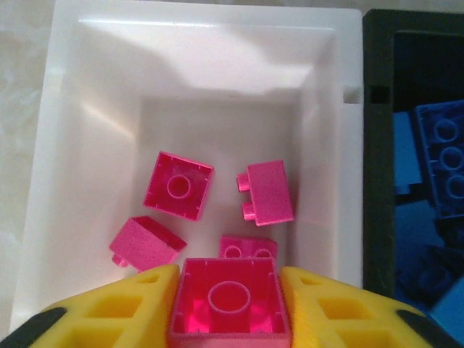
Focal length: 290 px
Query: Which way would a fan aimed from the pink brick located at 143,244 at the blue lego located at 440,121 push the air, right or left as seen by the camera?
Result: Right.
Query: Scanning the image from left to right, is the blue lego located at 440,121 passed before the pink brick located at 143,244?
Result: No.
